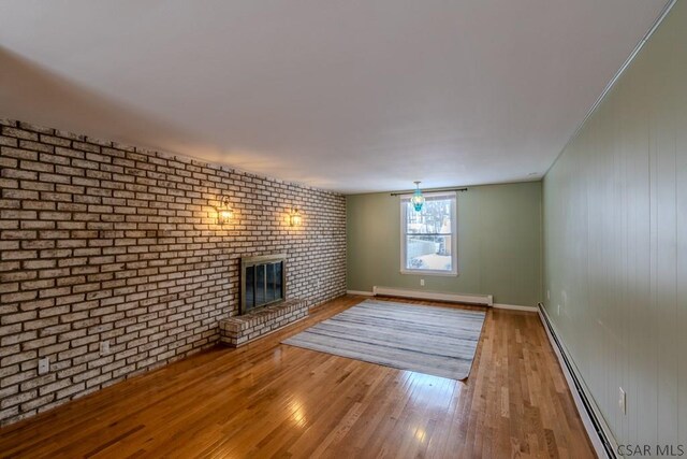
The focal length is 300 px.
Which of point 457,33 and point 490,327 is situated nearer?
point 457,33

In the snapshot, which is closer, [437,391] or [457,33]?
[457,33]

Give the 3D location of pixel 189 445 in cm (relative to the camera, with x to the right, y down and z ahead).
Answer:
(-108, 151, 209)

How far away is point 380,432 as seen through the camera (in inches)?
87.4

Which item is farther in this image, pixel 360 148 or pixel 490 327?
pixel 490 327

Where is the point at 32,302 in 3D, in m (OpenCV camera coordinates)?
(-2.54, 0.60, 2.43)

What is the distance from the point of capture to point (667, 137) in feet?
4.12

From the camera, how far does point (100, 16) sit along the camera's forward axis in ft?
4.05

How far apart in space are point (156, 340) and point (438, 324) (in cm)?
387

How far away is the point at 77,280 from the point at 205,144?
1.69m

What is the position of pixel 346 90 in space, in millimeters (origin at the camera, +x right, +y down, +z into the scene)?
(17, -881, 1896)

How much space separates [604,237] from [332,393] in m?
2.49

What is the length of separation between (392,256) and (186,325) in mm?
4340

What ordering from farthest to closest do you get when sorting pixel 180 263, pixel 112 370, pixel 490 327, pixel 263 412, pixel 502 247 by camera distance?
1. pixel 502 247
2. pixel 490 327
3. pixel 180 263
4. pixel 112 370
5. pixel 263 412

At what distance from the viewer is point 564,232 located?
10.9 feet

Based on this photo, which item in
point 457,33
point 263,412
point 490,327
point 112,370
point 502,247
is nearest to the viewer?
point 457,33

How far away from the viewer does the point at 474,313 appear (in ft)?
17.5

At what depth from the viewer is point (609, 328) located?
195 cm

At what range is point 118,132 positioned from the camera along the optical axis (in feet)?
8.84

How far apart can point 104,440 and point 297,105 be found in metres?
2.78

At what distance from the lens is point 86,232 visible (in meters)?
2.76

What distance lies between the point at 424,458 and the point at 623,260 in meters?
1.72

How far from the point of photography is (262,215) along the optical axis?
4.77m
